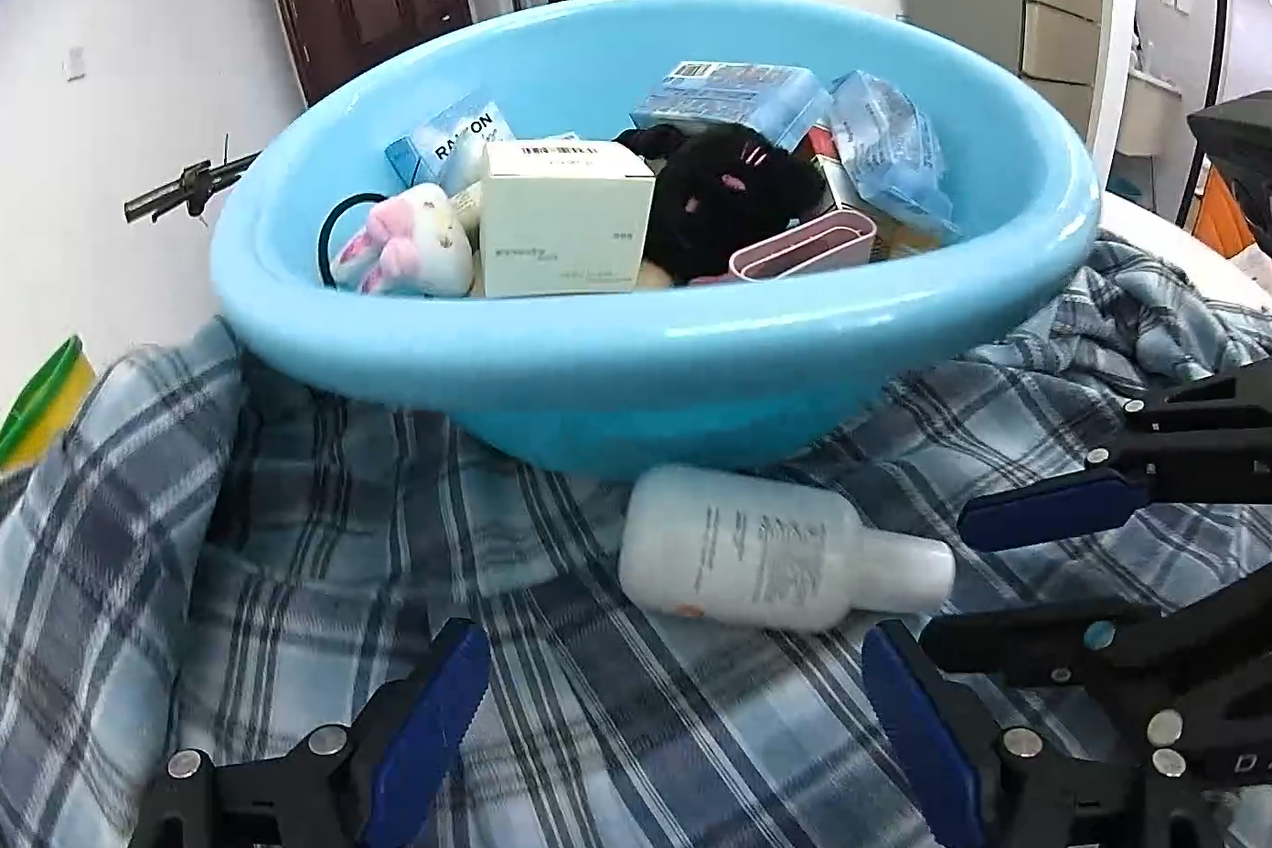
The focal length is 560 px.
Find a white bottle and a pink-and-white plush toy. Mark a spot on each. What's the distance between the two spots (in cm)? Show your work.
White bottle: at (758, 546), depth ≈ 13.8 cm
Pink-and-white plush toy: at (406, 241), depth ≈ 15.6 cm
Offset in the image plane ≈ 14.2 cm
Depth offset = 15.6 − 13.8 = 1.8 cm
Straight-line distance = √(offset in the image plane² + depth offset²) = √(14.2² + 1.8²) = 14.3 cm
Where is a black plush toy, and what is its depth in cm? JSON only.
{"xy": [723, 199], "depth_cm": 17.7}
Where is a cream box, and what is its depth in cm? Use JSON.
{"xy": [567, 221], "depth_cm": 15.5}
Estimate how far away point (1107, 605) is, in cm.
9.4
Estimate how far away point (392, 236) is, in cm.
15.4
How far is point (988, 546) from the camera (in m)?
0.151
